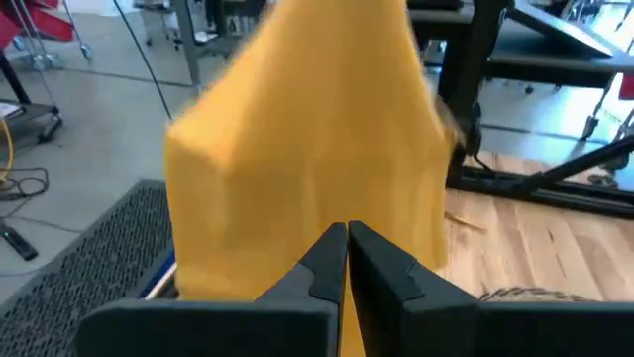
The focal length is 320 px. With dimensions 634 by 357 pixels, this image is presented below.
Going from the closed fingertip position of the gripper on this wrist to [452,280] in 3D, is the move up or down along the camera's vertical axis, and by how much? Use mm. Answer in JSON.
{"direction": "down", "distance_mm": 128}

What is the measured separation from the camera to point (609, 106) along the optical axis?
87.68 inches

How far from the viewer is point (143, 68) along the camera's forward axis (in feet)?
11.316

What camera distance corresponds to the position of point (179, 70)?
11.173ft

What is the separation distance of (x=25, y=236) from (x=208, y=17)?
252.0 cm

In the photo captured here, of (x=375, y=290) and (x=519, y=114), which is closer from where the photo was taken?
(x=375, y=290)

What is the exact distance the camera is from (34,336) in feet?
1.805

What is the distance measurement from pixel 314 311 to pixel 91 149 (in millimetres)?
2667

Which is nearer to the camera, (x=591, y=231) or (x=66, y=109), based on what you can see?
(x=591, y=231)

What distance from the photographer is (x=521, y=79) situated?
2.588 feet

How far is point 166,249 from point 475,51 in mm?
720

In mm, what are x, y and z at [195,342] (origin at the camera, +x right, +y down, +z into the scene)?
(-14, 18, 35)

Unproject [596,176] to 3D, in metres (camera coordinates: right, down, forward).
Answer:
(0.598, -0.012, 0.684)

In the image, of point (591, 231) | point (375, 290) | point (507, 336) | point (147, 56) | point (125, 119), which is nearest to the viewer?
point (507, 336)

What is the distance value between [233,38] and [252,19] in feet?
0.838

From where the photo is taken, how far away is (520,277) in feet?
1.583

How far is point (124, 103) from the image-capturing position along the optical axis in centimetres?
279.3

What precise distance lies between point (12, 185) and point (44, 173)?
0.158m

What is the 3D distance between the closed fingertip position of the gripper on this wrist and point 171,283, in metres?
0.429

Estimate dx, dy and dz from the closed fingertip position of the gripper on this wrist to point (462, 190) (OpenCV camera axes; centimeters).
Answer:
(28.0, 0.0, 54.2)

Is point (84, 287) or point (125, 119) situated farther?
point (125, 119)

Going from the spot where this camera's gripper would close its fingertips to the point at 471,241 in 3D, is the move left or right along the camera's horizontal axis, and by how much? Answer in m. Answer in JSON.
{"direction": "right", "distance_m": 0.246}

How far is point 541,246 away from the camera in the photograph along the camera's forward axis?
0.533 metres

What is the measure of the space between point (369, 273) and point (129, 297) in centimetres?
68.5

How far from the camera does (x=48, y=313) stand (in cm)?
58.4

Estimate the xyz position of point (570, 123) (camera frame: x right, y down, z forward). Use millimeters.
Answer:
(2000, -464, 2536)

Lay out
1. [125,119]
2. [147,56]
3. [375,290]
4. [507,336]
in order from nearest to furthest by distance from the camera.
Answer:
[507,336], [375,290], [125,119], [147,56]
